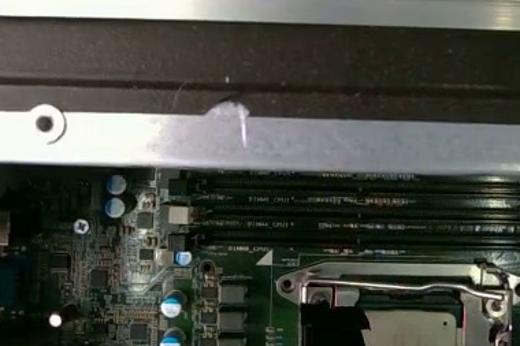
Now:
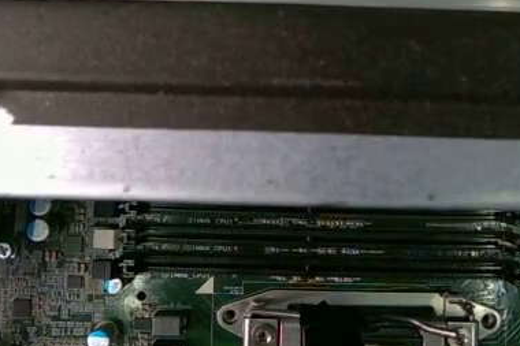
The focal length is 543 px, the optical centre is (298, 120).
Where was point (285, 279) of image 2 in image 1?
[337, 252]
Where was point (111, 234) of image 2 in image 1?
[184, 211]
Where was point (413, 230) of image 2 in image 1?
[454, 207]
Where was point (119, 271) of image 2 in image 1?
[192, 244]
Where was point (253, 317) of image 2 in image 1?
[310, 286]
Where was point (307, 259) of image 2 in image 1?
[357, 233]
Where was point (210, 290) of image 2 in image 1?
[269, 262]
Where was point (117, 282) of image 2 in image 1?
[187, 254]
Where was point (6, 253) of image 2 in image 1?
[84, 229]
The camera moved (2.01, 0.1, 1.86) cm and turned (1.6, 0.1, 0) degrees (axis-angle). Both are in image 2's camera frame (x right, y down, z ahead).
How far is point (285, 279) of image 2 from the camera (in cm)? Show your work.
Same point in image 1: (337, 252)
Lens distortion: small
Without the rotation = (337, 252) rotated by (-1.6, -0.1, 0) degrees = (336, 268)
Disparity in x = 336 - 285 = 51 px
Pixels from centre = 336 - 298 = 38 px
Depth = (focal length * move right - pixels from centre * move ahead) / disparity = (543 * 2.01 - 38 * 1.86) / 51 = (1091.43 - 70.68) / 51 = 1020.75 / 51 = 20.0 cm
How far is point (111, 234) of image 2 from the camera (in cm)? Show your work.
Same point in image 1: (184, 211)
Lens distortion: small
Without the rotation = (184, 211) rotated by (-1.6, -0.1, 0) degrees = (182, 227)
Disparity in x = 182 - 111 = 71 px
Pixels from centre = 182 - 298 = -116 px
Depth = (focal length * move right - pixels from centre * move ahead) / disparity = (543 * 2.01 - (-116) * 1.86) / 71 = (1091.43 - (-215.76)) / 71 = 1307.19 / 71 = 18.4 cm
